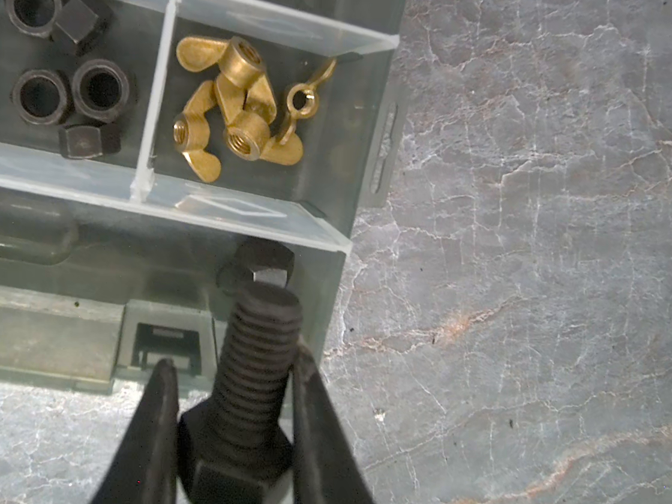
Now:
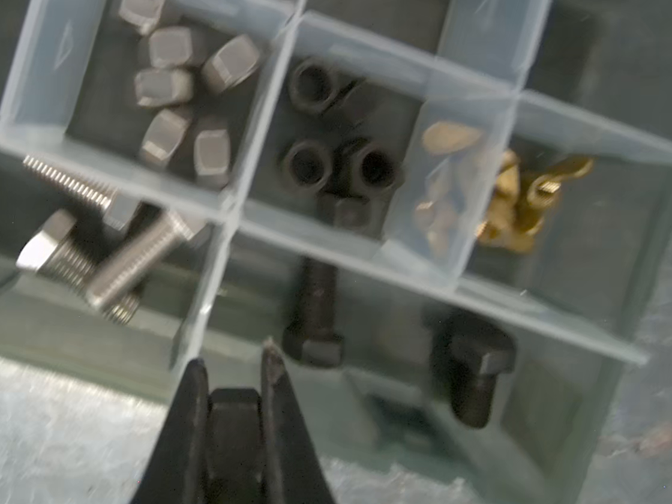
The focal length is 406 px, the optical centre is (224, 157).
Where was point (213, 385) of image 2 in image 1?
out of view
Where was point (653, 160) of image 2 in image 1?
[372, 49]
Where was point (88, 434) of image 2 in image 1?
out of view
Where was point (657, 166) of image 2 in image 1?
[376, 54]
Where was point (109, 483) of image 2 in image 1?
out of view
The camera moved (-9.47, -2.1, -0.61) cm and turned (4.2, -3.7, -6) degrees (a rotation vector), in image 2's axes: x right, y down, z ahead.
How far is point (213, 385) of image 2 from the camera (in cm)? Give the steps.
Same point in image 1: out of view, so can't triangulate
Depth by eye ≈ 18.1 cm
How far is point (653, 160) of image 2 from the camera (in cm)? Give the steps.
Same point in image 1: (372, 49)
Lens distortion: small, but non-square pixels can throw off triangulation
Depth by eye ≈ 15.2 cm
